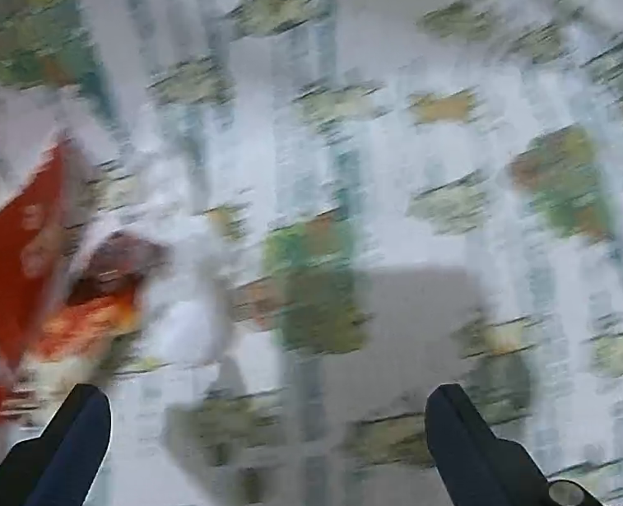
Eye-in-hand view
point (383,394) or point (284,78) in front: point (383,394)
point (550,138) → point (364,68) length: 0.120 meters
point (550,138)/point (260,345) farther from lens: point (550,138)
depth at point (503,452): 0.088 meters
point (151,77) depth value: 0.247 meters
